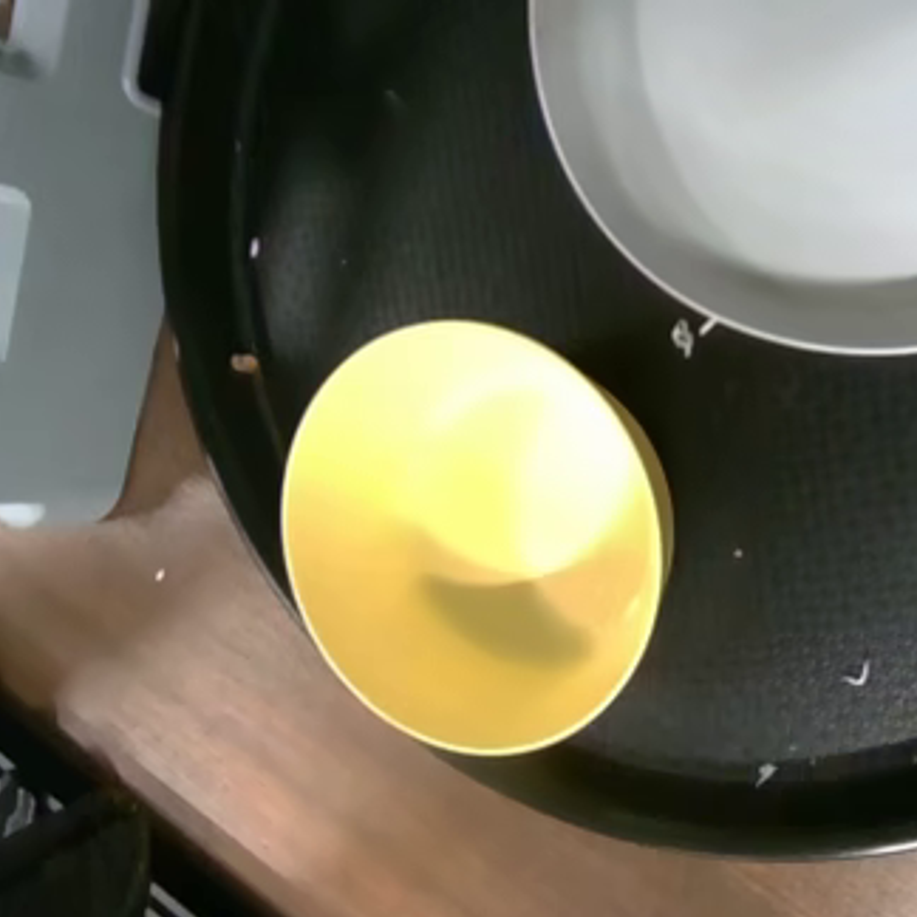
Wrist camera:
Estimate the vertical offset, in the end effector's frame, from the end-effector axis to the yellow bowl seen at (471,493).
Move the gripper 4.9 cm down.

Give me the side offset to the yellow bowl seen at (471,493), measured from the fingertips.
3.7 cm to the left, roughly.

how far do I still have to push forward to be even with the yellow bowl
Still 20.3 cm.

